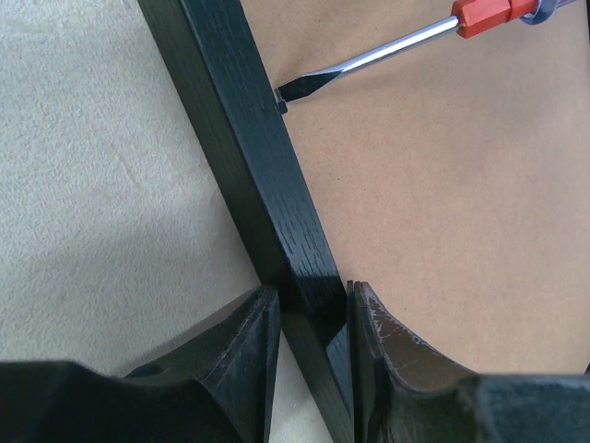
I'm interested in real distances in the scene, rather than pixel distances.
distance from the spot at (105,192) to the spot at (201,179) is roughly 3.0cm
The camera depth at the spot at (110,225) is 12.4cm.
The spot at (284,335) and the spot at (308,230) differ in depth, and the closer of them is the spot at (308,230).
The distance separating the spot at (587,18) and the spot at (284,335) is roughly 34.1cm.
